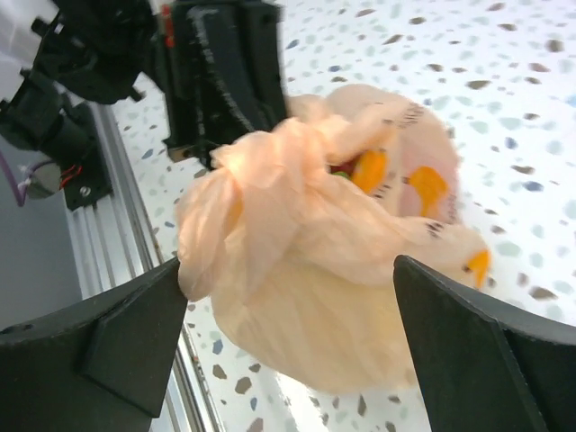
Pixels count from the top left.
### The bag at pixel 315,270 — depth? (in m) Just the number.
0.224

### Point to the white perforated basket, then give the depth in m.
Not in this picture

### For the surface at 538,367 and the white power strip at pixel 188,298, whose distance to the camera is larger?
Can't see any white power strip

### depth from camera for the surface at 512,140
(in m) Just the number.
0.395

